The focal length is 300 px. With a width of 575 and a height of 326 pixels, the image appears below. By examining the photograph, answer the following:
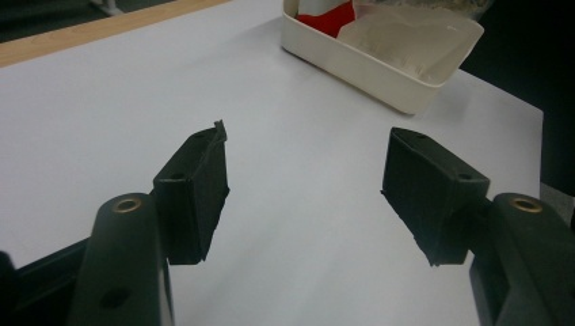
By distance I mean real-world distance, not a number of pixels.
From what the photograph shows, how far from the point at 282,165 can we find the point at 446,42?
0.313 m

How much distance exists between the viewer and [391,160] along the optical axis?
10.3 centimetres

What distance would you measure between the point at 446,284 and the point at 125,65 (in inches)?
14.76

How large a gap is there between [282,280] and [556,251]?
0.171 metres

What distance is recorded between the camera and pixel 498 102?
1.486 ft

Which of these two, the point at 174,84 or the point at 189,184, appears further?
the point at 174,84

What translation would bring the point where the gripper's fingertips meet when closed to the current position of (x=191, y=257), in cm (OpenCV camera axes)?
(-3.1, 3.1, -2.6)

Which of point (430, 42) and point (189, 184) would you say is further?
point (430, 42)

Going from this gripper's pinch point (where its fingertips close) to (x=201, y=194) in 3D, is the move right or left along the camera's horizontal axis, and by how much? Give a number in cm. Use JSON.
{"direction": "left", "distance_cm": 2.9}

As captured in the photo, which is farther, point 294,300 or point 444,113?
point 444,113

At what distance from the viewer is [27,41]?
34.2cm

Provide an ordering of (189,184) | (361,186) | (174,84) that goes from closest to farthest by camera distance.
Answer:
(189,184) → (361,186) → (174,84)

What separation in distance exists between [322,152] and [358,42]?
9.59 inches

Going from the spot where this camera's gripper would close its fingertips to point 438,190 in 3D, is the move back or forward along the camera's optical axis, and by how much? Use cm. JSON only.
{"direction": "back", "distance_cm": 2.8}

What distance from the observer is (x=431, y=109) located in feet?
1.301

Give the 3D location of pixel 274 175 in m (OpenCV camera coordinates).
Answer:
(-0.011, 0.011, 0.264)

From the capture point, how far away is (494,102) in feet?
1.477

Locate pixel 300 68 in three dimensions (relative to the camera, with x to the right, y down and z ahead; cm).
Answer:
(1.7, -12.6, 39.1)

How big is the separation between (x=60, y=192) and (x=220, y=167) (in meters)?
0.181

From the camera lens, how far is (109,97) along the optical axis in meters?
0.284

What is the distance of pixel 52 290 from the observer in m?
0.063

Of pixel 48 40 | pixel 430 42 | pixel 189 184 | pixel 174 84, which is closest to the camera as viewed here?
pixel 189 184

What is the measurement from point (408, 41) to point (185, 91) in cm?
32.9

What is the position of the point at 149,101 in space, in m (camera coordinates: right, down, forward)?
(-0.137, -0.062, 0.292)

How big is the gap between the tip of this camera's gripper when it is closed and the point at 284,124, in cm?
20.8

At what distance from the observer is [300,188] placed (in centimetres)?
26.2

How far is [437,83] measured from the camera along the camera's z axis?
373 millimetres
